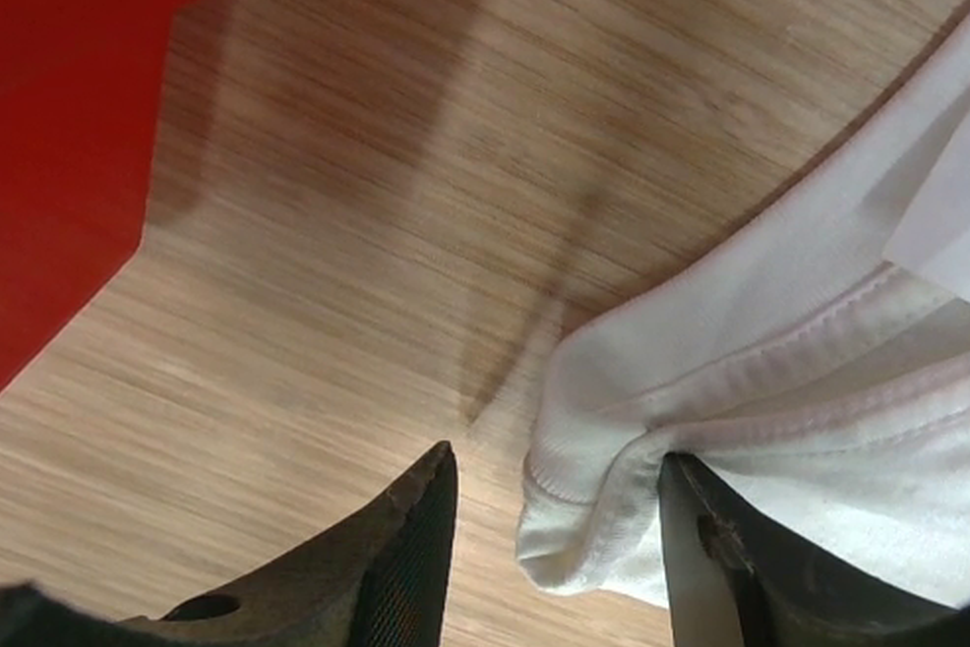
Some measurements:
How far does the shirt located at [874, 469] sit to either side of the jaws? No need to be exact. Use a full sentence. In the left-right direction, the shirt located at [874, 469] is displaced from the claw by 6 cm right.
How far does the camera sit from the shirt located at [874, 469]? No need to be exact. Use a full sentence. The photo places the shirt located at [874, 469] at a depth of 14 cm.
